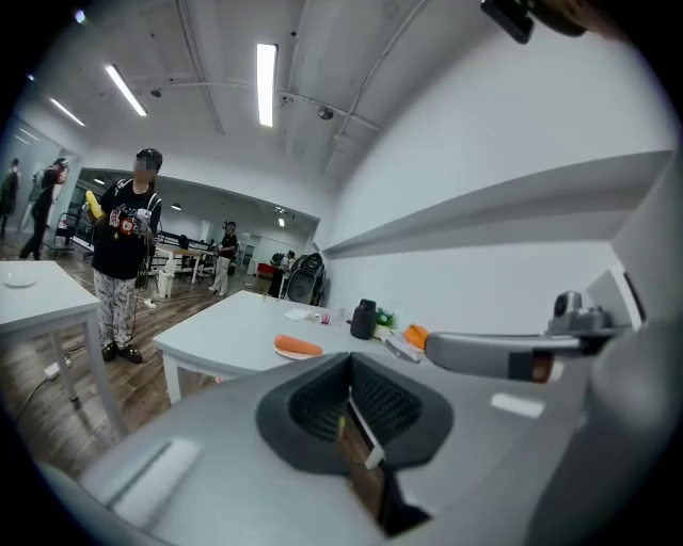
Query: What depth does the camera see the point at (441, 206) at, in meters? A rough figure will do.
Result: 0.65 m
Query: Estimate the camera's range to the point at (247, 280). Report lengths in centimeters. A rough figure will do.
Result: 451 cm
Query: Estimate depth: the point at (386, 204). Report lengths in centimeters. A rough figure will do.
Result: 112 cm
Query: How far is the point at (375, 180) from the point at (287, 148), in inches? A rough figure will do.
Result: 87 in
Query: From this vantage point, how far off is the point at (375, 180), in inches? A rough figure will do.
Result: 58 in
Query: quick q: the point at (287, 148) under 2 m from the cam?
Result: no
